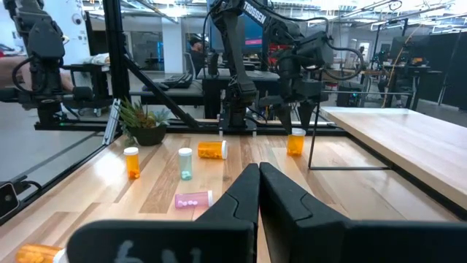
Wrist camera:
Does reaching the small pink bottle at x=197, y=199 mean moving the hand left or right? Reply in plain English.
For the small pink bottle at x=197, y=199, it's left.
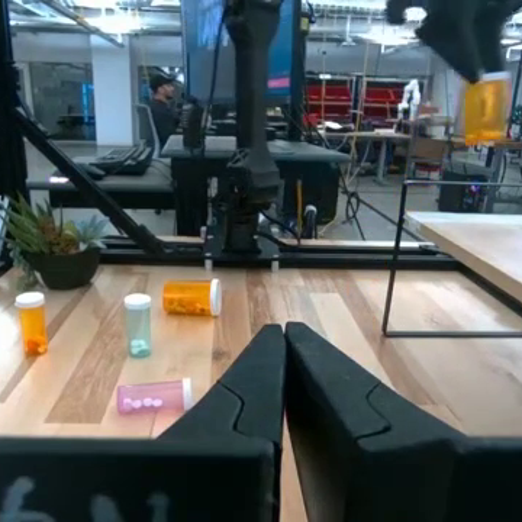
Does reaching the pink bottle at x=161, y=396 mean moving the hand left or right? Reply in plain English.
For the pink bottle at x=161, y=396, it's left.
